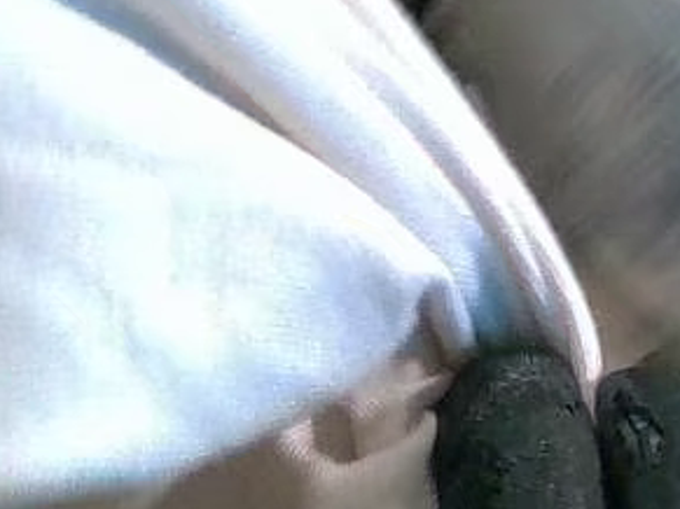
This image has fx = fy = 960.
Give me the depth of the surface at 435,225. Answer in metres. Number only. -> 0.085
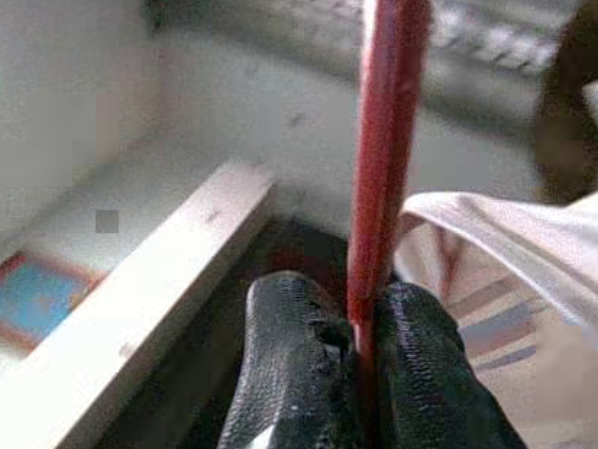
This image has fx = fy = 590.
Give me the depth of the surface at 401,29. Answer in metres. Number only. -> 0.067
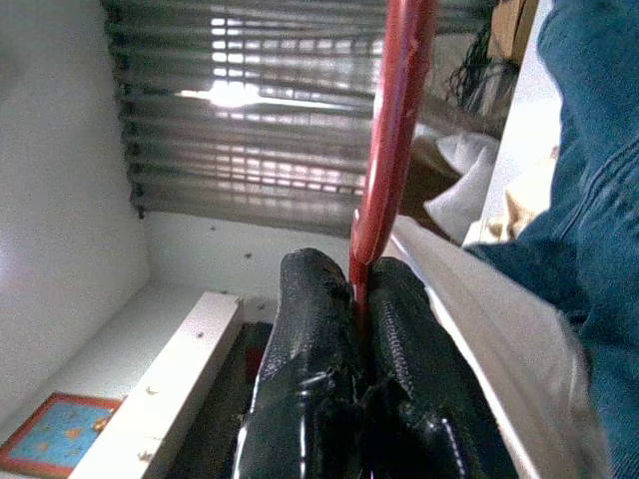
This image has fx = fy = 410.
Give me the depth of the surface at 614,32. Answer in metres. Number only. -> 0.234
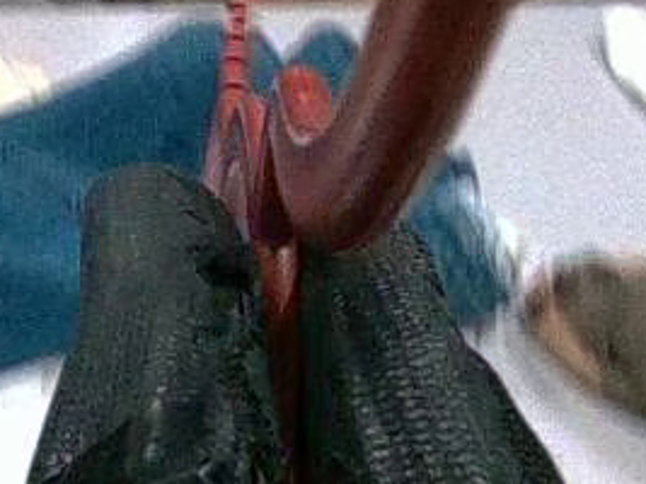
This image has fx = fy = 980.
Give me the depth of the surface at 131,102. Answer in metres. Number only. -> 0.382
